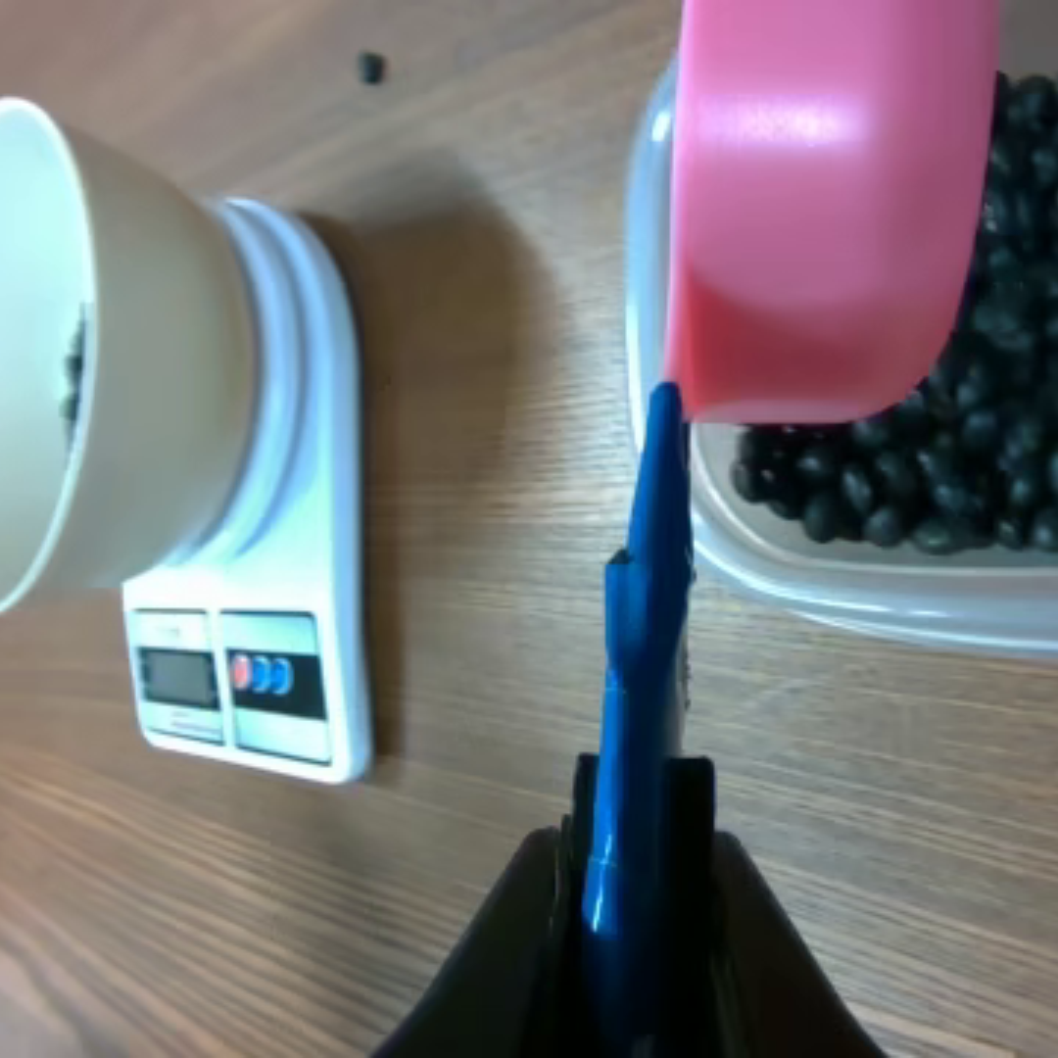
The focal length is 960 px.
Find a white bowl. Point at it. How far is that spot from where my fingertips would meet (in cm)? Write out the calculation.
Where the fingertips would meet: at (634, 877), depth ~ 9.5 cm
White bowl: at (30, 230), depth ~ 35.8 cm
Forward = object depth - fingertip depth = 35.8 - 9.5 = 26.3 cm
Right of the fingertips ~ -22.9 cm
Down from the fingertips ~ -14.7 cm
Straight-line distance = sqrt(forward**2 + right**2 + down**2) = sqrt(26.3**2 + (-22.9)**2 + (-14.7)**2) = 37.8 cm
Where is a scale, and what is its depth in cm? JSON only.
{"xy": [245, 633], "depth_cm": 36.0}
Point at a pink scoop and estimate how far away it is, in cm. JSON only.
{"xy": [833, 119], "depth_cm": 10.9}
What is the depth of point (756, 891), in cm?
7.7
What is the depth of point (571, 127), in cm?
29.0
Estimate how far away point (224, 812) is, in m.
0.408
